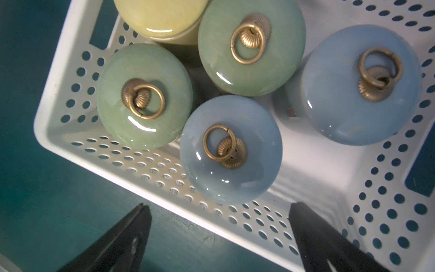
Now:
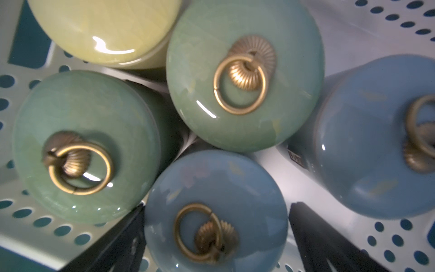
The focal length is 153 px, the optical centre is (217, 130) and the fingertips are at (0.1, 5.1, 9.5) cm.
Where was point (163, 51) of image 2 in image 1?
[196, 28]
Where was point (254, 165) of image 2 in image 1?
[257, 104]
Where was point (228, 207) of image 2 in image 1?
[239, 128]
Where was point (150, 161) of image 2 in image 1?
[186, 103]
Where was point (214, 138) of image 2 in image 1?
[229, 83]
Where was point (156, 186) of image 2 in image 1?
[190, 118]
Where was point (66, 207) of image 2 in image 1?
[133, 131]
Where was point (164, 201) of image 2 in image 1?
[196, 125]
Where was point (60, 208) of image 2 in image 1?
[127, 133]
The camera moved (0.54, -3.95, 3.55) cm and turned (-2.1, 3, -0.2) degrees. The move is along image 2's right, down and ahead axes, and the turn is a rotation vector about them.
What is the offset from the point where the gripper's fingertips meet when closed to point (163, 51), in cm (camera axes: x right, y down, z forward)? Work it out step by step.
Match in image 1: (196, 28)
Lens distortion: small, but non-square pixels can throw off triangulation
Estimated depth: about 8.4 cm
Right of the camera: about -2.9 cm
Down from the camera: about -4.1 cm
From the fingertips = (right, down, depth) - fingertips = (-2.9, -4.1, 8.4) - (0.1, 5.1, 9.5) = (-3.0, -9.2, -1.1) cm
Is that point where the fingertips would close? no
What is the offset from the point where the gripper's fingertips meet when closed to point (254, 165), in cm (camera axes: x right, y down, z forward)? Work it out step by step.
Match in image 1: (257, 104)
Lens distortion: small
Corrected for the turn = (257, 104) rotated by (2.1, -3, 0.2) degrees = (249, 99)
Shift in y = 99 - 165 = -66 px
Pixels from centre = 99 - 130 = -31 px
Depth = (focal length * move down - pixels from centre * move ahead) / shift = (153 * (-3.95) - (-31) * 3.55) / (-66) = (-604.35 - (-110.05)) / (-66) = -494.3 / (-66) = 7.5 cm
Right of the camera = (x - centre x) * depth / focal length = (254 - 217) * 7.5 / 153 = 1.8 cm
Down from the camera = (y - centre y) * depth / focal length = (165 - 130) * 7.5 / 153 = 1.7 cm
From the fingertips = (right, down, depth) - fingertips = (1.8, 1.7, 7.5) - (0.1, 5.1, 9.5) = (1.7, -3.4, -2.0) cm
Is that point where the fingertips would close? no
